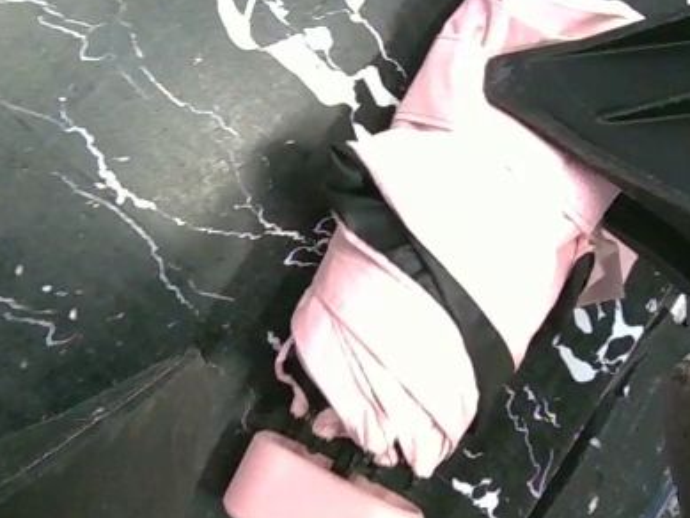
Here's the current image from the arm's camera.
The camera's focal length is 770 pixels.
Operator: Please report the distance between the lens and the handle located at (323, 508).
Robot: Approx. 8.1 in
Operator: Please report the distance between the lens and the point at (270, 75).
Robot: Approx. 8.6 in
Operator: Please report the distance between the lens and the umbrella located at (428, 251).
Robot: Approx. 7.5 in
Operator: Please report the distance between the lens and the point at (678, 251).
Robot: Approx. 8.2 in
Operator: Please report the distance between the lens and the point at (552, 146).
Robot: Approx. 8.0 in
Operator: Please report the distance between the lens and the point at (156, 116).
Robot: Approx. 8.1 in
